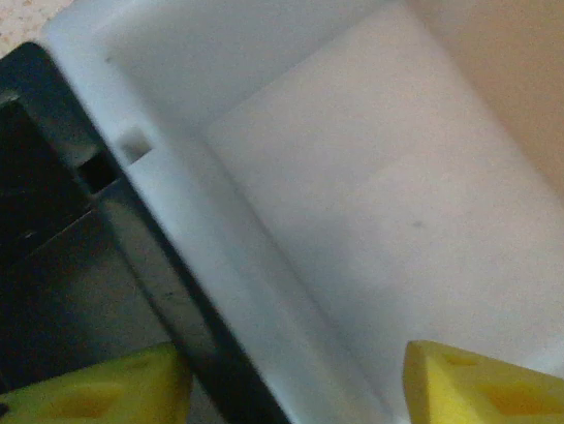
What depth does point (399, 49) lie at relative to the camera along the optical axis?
16.2 centimetres

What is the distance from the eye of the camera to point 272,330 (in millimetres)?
79

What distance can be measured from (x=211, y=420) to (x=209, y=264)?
101 millimetres

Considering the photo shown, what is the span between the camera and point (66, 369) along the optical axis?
161mm

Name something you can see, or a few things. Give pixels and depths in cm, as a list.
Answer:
- black bin (32, 228): 14.7 cm

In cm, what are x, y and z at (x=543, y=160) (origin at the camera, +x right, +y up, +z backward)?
(9.8, 1.9, -14.8)

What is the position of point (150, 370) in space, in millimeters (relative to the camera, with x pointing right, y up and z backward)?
(-24, -29, -75)

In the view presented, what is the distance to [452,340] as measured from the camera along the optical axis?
0.499 ft

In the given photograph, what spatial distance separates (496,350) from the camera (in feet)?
0.49

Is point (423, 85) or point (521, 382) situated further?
point (423, 85)

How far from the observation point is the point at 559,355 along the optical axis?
0.15 metres

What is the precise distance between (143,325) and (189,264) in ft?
0.30

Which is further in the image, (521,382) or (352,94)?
(352,94)

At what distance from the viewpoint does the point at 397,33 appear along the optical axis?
0.532ft

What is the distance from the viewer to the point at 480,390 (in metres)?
0.07

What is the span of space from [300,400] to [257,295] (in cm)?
2.2

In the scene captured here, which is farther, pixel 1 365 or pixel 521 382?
pixel 1 365

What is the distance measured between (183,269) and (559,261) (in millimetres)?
144
